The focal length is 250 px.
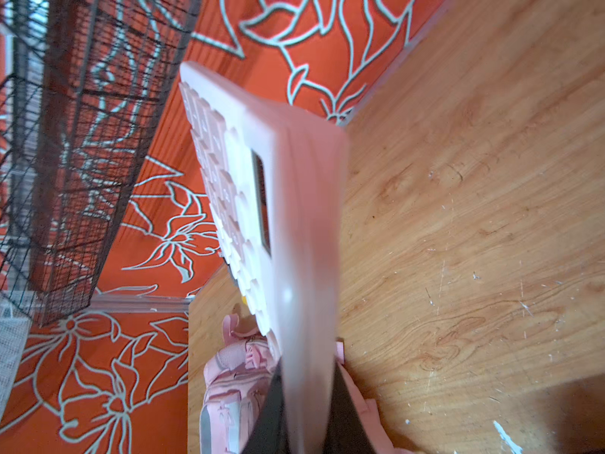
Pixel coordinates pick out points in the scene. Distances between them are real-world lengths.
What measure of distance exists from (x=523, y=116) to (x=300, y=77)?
0.293 m

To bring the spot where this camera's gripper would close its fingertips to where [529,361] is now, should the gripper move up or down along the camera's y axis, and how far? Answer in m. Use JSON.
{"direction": "down", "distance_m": 0.057}

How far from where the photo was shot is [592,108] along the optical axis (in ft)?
0.676

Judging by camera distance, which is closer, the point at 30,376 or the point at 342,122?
the point at 342,122

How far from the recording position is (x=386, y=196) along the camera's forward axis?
1.138 ft

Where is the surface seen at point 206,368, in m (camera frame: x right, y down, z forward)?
(-0.193, 0.267, 0.526)

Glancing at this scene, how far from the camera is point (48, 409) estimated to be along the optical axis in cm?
58.5

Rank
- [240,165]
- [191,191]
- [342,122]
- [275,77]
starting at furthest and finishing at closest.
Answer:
[191,191]
[342,122]
[275,77]
[240,165]

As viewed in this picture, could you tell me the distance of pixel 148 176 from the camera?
473 millimetres

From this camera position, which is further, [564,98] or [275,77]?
[275,77]

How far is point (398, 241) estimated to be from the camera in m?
0.321

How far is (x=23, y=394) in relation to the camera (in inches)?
22.56

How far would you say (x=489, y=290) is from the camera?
0.240m

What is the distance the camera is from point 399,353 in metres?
0.295

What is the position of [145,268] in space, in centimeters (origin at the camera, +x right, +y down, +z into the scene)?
(-41.3, 10.0, 68.4)

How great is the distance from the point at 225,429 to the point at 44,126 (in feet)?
1.641

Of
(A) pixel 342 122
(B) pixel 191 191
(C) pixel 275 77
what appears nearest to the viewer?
(C) pixel 275 77

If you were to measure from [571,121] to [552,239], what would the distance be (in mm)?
100

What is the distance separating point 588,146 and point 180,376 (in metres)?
0.953

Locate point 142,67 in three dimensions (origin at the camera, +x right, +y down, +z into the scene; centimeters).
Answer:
(-21.0, -19.6, 33.2)

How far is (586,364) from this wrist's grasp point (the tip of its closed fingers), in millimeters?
234

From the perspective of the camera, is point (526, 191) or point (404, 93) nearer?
point (526, 191)

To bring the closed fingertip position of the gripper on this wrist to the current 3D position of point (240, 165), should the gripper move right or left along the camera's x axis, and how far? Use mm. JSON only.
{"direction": "left", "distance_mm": 22}

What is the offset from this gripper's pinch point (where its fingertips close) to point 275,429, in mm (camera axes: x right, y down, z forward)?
(-7, -2, -33)

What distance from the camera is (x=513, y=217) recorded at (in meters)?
0.235

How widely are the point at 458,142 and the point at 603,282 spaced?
17.0 centimetres

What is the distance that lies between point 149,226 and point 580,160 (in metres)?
0.681
